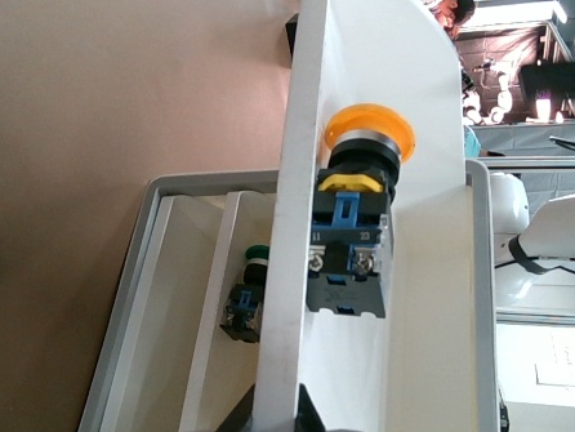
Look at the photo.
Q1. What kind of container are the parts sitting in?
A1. Pale trays with grey rims

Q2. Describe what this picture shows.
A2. Two push-button switches, one with an orange cap and one with a green cap, are seen close up around pale dividers, with white robotic equipment in the background.

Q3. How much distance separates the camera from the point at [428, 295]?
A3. The z-distance from the camera to the point at [428, 295] is 33.8 centimetres.

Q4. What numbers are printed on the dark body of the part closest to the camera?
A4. The numbers 11 and 23 are printed on it.

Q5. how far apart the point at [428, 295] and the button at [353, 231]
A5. The estimated distance from the button at [353, 231] to the point at [428, 295] is 17.3 centimetres.

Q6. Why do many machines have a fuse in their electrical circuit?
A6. A fuse cuts off the power if too much current flows, which helps prevent damage or fire.

